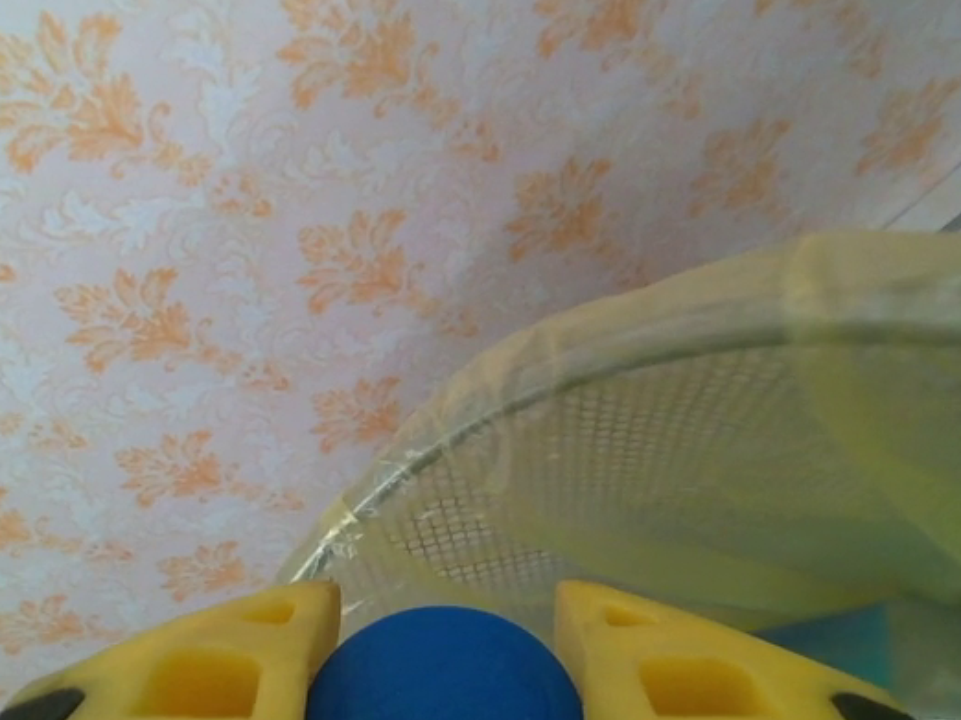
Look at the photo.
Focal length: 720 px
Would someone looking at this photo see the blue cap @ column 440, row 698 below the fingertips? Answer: Yes
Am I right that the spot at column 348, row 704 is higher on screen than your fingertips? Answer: No
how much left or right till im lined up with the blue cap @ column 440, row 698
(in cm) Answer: Left by 0.2 cm
